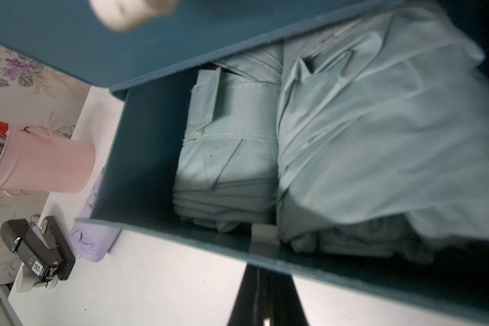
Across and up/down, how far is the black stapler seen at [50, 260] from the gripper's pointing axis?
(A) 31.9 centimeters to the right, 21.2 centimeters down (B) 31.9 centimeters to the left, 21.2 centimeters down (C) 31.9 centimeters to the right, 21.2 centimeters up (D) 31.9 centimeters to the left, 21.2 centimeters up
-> B
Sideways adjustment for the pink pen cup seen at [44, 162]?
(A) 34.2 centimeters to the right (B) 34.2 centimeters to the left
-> B
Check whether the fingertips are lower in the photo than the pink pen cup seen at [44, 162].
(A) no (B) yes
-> B
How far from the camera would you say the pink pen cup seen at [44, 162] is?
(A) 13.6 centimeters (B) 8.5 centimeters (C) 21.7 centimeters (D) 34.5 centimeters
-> D
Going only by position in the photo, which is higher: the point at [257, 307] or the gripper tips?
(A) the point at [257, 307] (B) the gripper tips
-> B
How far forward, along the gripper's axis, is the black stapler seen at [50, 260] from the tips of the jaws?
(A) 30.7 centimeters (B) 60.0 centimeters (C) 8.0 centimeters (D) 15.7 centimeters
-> D
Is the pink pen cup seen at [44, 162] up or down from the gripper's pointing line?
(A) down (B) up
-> A
